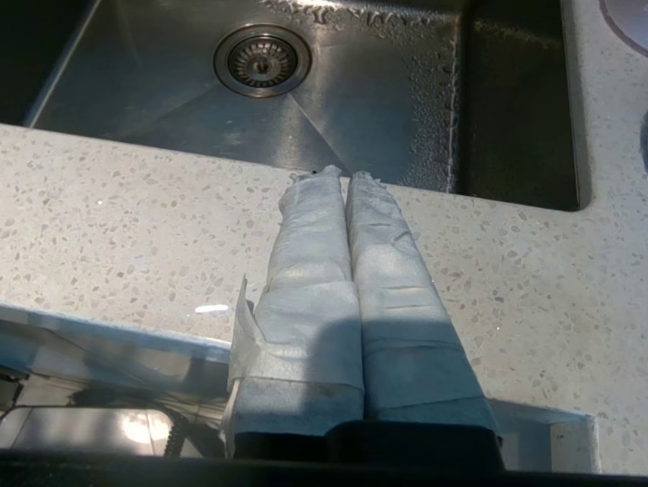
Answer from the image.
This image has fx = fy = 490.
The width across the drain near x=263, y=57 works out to 11 centimetres.
